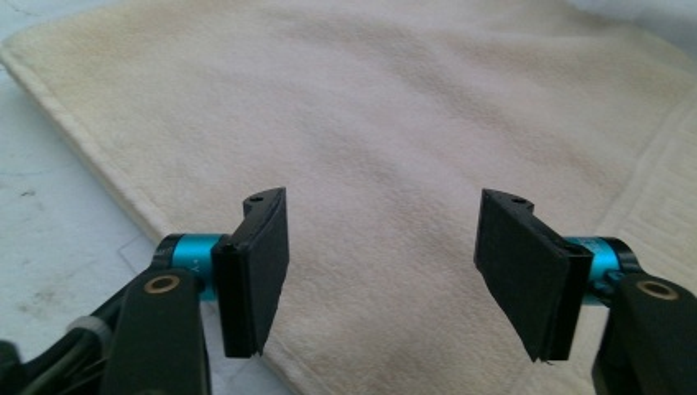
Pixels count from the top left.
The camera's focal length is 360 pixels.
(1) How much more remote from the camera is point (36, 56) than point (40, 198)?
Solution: Estimated 1.3 in.
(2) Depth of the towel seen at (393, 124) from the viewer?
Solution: Roughly 7.9 in from the viewpoint.
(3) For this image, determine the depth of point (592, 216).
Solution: Maybe 6.9 in.
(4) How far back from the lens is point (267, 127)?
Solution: It's 7.6 in away.
